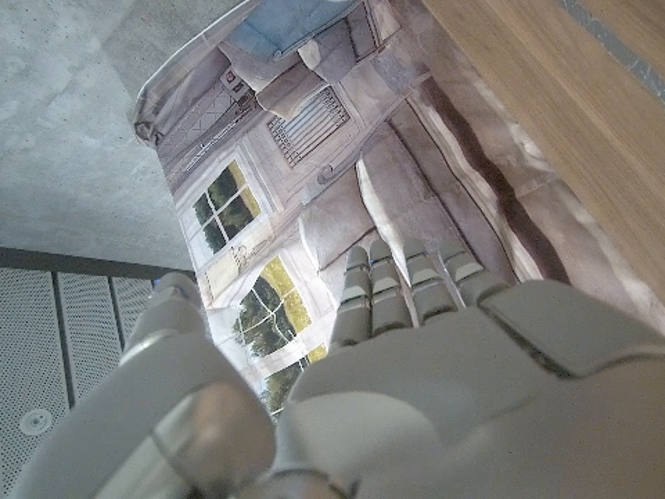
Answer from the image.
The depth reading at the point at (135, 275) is 164.1 centimetres.
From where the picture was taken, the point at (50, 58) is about 86.6 centimetres away.
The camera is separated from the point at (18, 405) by 106.6 centimetres.
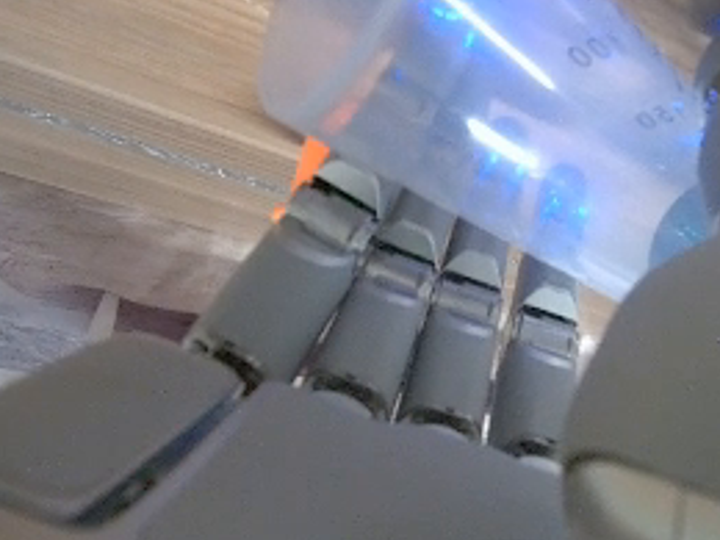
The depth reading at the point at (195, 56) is 22.6 centimetres.
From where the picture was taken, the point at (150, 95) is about 28.3 centimetres away.
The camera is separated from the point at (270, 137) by 29.0 centimetres.
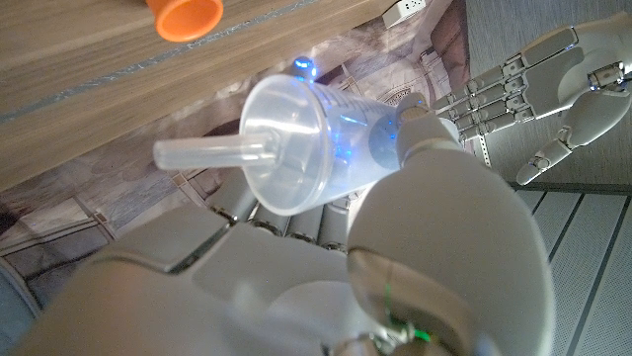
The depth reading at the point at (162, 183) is 51.3 centimetres.
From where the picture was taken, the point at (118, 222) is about 50.4 centimetres away.
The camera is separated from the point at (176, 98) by 45.7 centimetres.
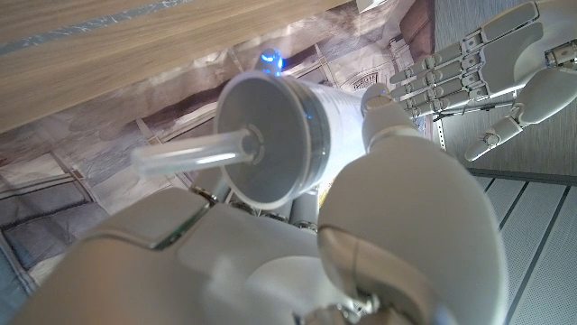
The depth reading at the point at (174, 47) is 41.5 centimetres.
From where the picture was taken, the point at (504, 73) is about 26.1 centimetres away.
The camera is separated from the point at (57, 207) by 44.5 centimetres.
